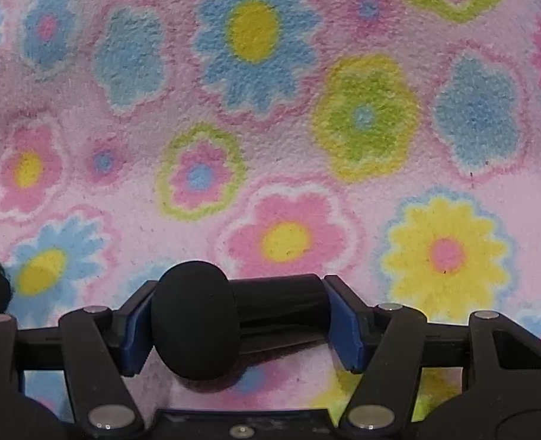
Tell me whether the spot at column 31, row 89 is closer to the camera than the spot at column 58, row 258. Answer: No.
how far away is the spot at column 58, row 258 from the spot at column 117, row 317 Answer: Approx. 0.108 meters.
How far does the spot at column 117, row 317 lie from the point of view of this shot? Answer: Approx. 0.108 meters.
How far does the spot at column 326, row 70 lie from the point of view of this shot? Answer: Approx. 0.197 meters.
Which one's further back, the spot at column 229, row 321 or the spot at column 270, row 50? Answer: The spot at column 270, row 50.
what is distance between the spot at column 31, row 89 and the spot at column 326, row 70 Answer: Approx. 0.169 meters.
